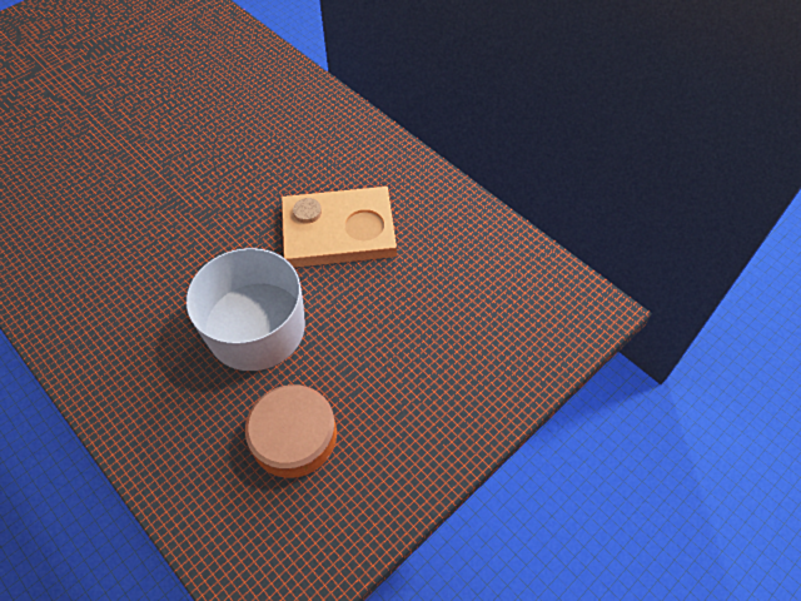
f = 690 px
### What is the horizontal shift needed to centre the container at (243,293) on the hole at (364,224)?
about 17cm

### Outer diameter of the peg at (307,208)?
about 3cm

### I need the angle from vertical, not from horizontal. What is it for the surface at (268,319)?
about 90 deg

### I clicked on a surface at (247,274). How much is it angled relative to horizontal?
about 86 deg

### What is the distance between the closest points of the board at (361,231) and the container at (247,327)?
about 3cm

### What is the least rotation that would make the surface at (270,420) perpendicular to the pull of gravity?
about 0 deg

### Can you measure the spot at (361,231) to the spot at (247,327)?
about 17cm

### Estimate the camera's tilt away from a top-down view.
about 33 deg

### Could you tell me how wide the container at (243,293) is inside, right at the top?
about 11cm

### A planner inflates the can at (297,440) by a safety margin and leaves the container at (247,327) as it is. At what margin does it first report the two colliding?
about 4cm

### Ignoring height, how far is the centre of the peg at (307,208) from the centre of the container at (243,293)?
about 15cm

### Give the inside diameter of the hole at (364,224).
about 5cm

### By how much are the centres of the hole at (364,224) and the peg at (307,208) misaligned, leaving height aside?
about 7cm

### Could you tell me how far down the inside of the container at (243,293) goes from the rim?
about 6cm

